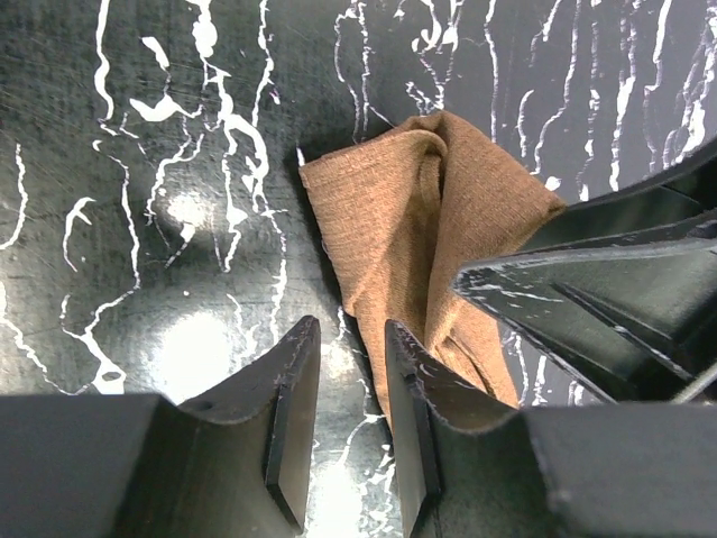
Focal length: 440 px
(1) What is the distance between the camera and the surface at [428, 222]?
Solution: roughly 8.5 inches
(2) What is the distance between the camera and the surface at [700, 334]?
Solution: roughly 5.3 inches
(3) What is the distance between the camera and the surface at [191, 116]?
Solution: roughly 6.8 inches
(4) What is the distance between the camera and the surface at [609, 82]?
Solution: roughly 12.2 inches
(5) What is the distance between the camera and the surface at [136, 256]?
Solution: roughly 6.8 inches
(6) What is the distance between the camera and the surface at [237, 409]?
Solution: roughly 2.8 inches
